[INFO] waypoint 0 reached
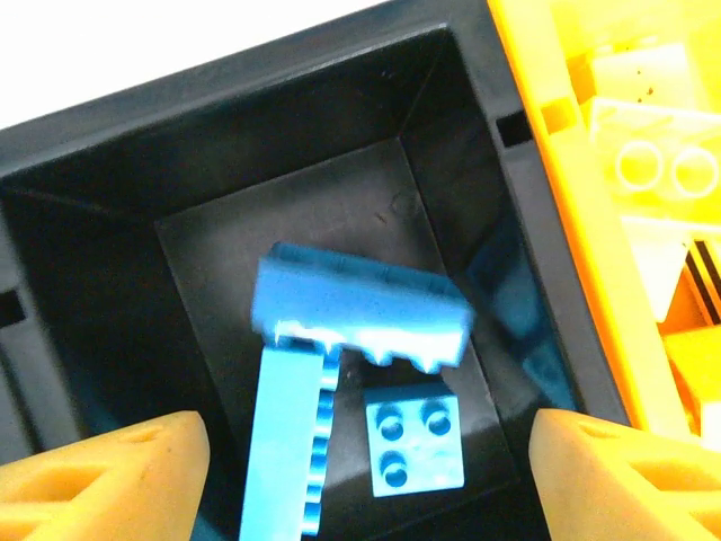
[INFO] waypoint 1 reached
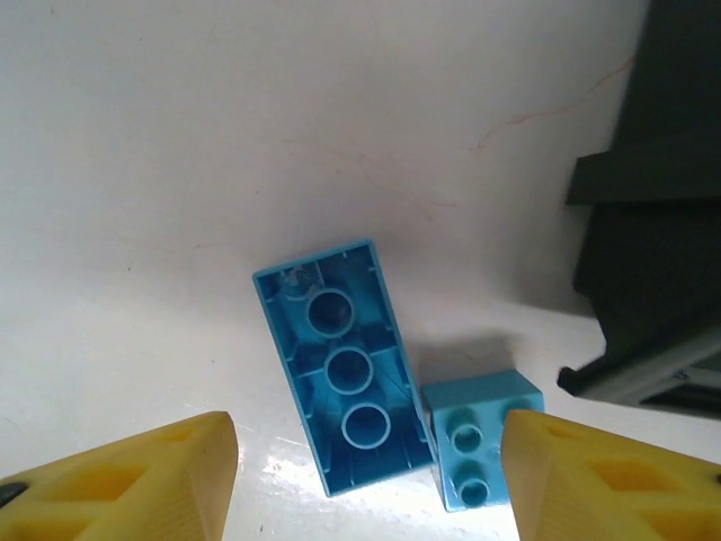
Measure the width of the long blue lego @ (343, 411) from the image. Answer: 3.1 cm
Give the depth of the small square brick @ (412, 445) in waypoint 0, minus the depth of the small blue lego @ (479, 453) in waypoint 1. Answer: 2.7 cm
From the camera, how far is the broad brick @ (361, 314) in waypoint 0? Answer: 12.1 cm
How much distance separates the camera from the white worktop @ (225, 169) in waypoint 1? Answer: 13.0 cm
